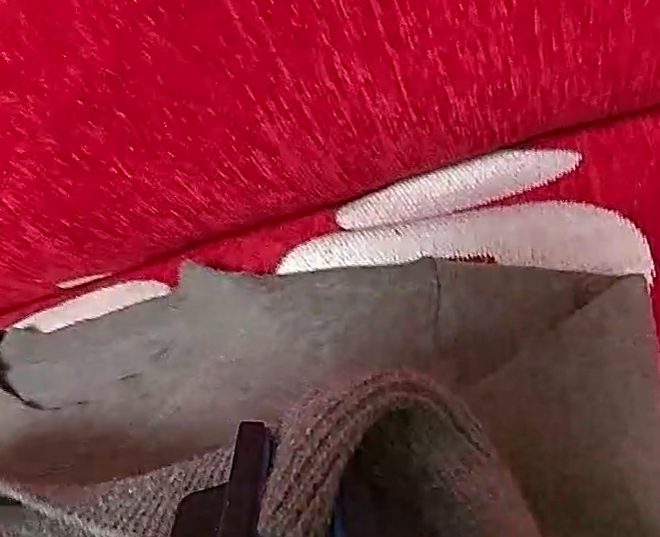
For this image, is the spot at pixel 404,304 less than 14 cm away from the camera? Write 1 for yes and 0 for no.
0
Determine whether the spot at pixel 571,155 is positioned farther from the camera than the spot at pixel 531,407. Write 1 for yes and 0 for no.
1
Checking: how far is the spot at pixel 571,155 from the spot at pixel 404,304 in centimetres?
Around 9.2 cm
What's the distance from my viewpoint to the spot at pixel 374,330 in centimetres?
Around 19.8 cm
